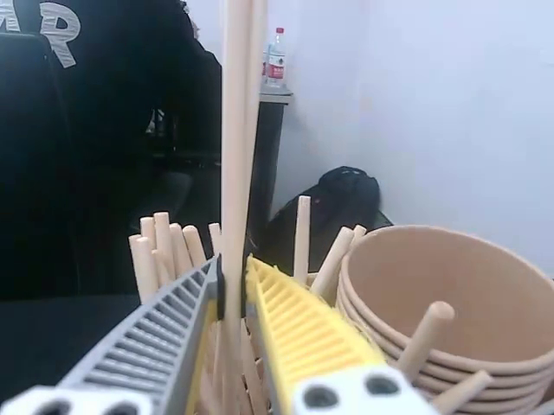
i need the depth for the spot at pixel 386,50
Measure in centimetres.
About 109.6cm.

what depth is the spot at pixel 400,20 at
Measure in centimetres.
About 103.6cm from the camera.

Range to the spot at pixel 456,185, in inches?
Maybe 34.0in.

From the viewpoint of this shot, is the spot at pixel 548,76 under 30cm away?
No

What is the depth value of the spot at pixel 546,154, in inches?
Roughly 26.7in.

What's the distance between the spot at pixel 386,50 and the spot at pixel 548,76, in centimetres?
Just about 50.0cm.

